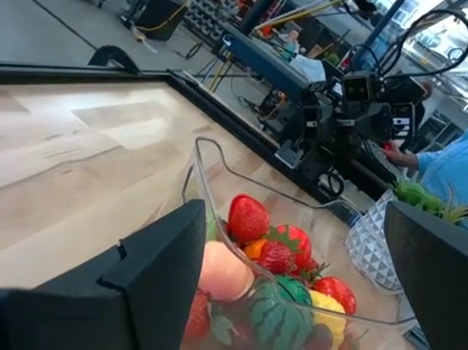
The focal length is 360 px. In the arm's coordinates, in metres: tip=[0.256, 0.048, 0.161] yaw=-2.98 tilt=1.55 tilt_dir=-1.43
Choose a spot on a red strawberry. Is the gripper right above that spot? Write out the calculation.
Red strawberry: at (250, 217)
Spot straight below the gripper: below the picture
Offset right in the picture ≈ 0.049 m
Offset up in the picture ≈ 0.189 m
Picture right, in the arm's axes = (cos(yaw), sin(yaw)) = (cos(-2.98), sin(-2.98)) = (-0.987, -0.161)
Picture up, in the arm's axes = (-sin(yaw), cos(yaw)) = (0.161, -0.987)
Move = offset right * picture right + offset up * picture up = 0.049 * (-0.987, -0.161) + 0.189 * (0.161, -0.987) = (-0.018, -0.194) m
Target = tip + move = (0.256, 0.048) + (-0.018, -0.194) = (0.238, -0.146) m
Length of the move = sqrt((-0.018)^2 + (-0.194)^2) = 0.195 m
Lined up (within 0.02 m)? 0.195 >= 0.02, so no
